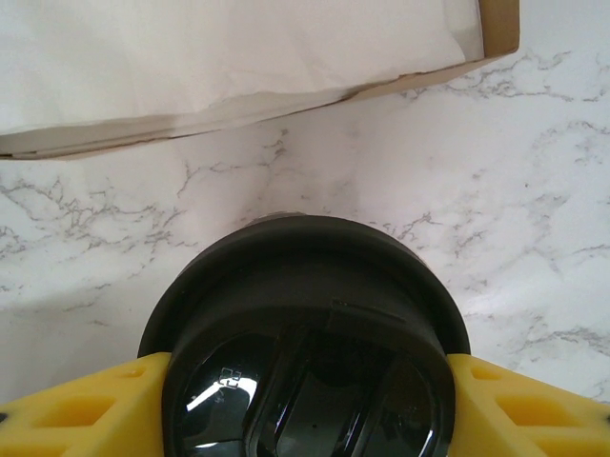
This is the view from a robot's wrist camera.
Operator: By what amount is the spot at pixel <550, 148> deeper than the napkin box at pixel <237, 67> in cm?
Robot: 6.9 centimetres
Operator: By what amount is the spot at pixel <569, 126> deeper than the spot at pixel <334, 66> in cm?
Robot: 6.4 centimetres
Operator: By what amount is the spot at pixel <91, 352> deeper than the spot at pixel <517, 385> in cm?
Robot: 13.4 centimetres
Operator: By what amount is the spot at pixel <533, 325> deeper than the spot at pixel <426, 50> in cm?
Robot: 8.4 centimetres
Operator: Taking depth into account, what's the distance between the spot at pixel <334, 66> and the napkin box at pixel <237, 67> in cm?
Robot: 3.8 centimetres
